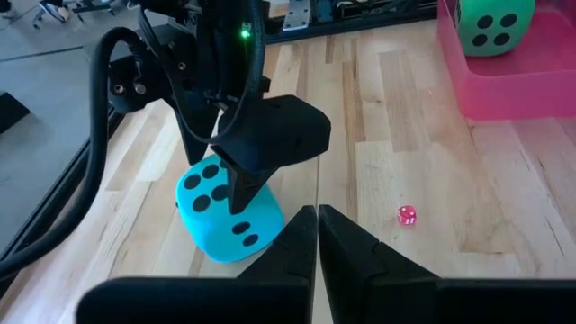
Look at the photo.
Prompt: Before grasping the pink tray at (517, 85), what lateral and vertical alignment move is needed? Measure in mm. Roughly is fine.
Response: 223 millimeters to the right and 30 millimeters up to line up with the pink tray at (517, 85).

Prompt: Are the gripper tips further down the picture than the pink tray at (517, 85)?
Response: Yes.

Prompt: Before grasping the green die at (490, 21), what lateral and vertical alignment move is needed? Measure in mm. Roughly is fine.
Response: 248 millimeters to the right and 103 millimeters up to line up with the green die at (490, 21).

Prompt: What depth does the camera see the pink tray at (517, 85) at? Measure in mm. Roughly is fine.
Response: That's 297 millimeters.

